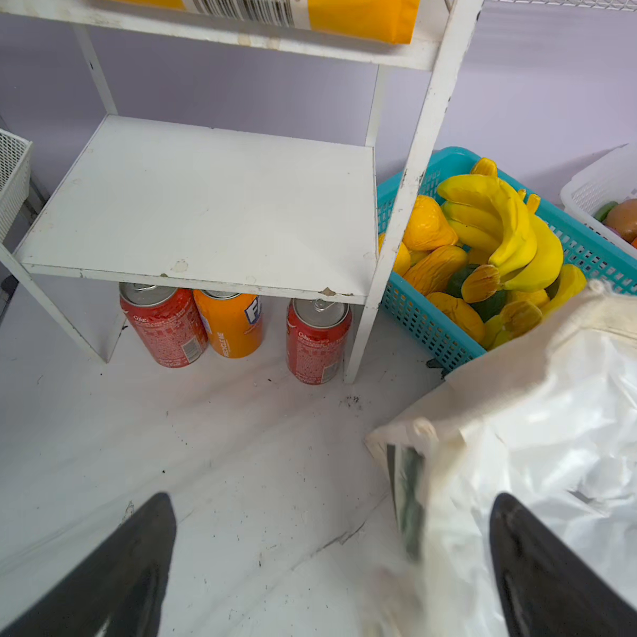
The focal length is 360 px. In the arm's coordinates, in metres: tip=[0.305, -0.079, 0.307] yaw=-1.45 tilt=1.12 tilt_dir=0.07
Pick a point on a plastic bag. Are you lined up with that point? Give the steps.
Plastic bag: pixel (383, 20)
Spot straight below the gripper: (302, 581)
Error right in the picture ≈ 0.013 m
Error up in the picture ≈ 0.146 m
Picture right, in the arm's axes = (cos(yaw), sin(yaw)) = (cos(-1.45), sin(-1.45)) = (0.121, -0.993)
Picture up, in the arm's axes = (-sin(yaw), cos(yaw)) = (0.993, 0.121)
Move = error right × picture right + error up × picture up = 0.013 × (0.121, -0.993) + 0.146 × (0.993, 0.121) = (0.147, 0.005) m
Target = tip + move = (0.305, -0.079) + (0.147, 0.005) = (0.452, -0.074) m
Distance to move = √(0.147² + 0.005²) = 0.147 m
Lined up (within 0.02 m)? 0.147 ≥ 0.02, so no
